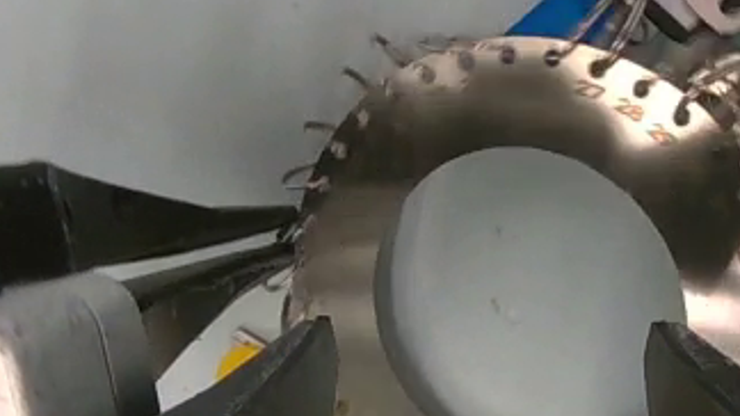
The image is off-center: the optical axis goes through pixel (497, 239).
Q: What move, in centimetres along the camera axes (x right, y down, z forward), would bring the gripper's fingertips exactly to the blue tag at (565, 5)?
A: (1.9, -7.7, 8.1)
